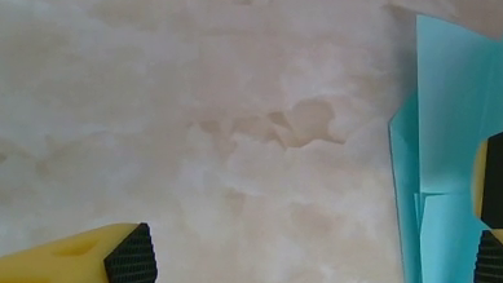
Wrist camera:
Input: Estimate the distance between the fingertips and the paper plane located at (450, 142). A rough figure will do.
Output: 219 mm
